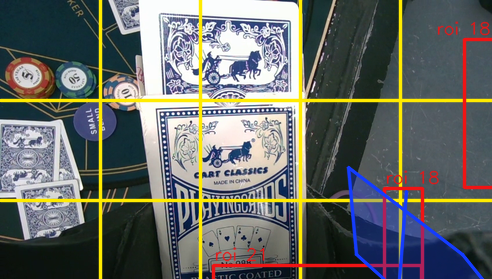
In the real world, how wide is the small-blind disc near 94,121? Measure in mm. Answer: around 49 mm
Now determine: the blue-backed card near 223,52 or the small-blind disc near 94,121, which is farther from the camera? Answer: the small-blind disc
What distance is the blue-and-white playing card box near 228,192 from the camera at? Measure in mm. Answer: around 99 mm
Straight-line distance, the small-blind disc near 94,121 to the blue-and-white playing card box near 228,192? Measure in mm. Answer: around 271 mm
